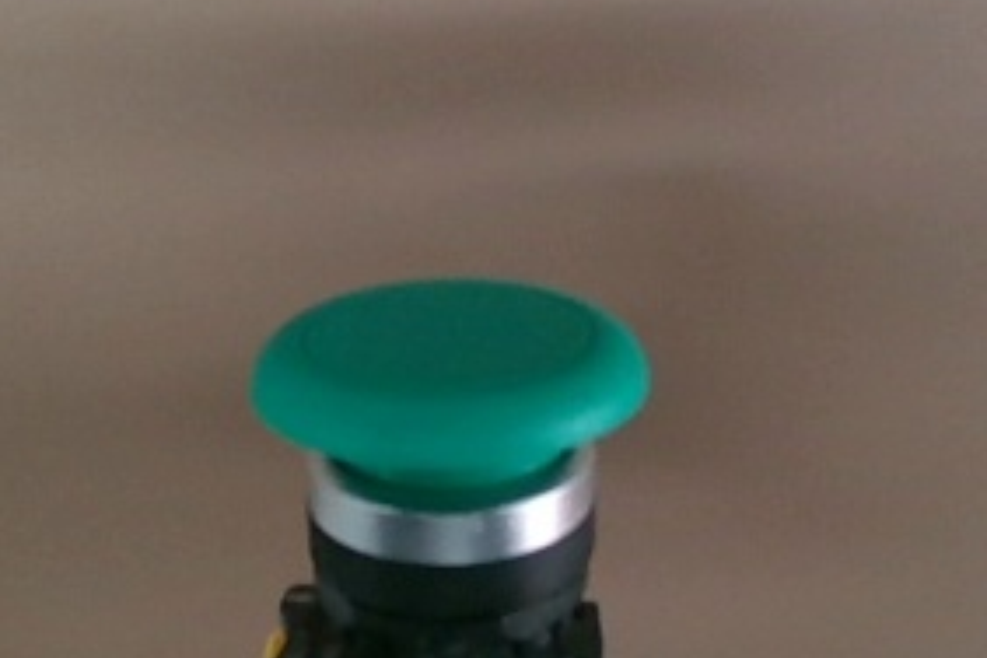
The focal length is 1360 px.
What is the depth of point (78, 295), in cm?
37.2
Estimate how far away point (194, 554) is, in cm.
39.2
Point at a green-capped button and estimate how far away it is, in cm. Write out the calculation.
Location: (432, 386)
Edge pixels: (253, 392), (645, 392)
Span in pixels = 645 − 253 = 392 px
Physical span ≈ 4.0 cm
Depth = focal length × physical span ÷ span in pixels = 1360 × 4.0 ÷ 392 = 13.9 cm
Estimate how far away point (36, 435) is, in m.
0.39
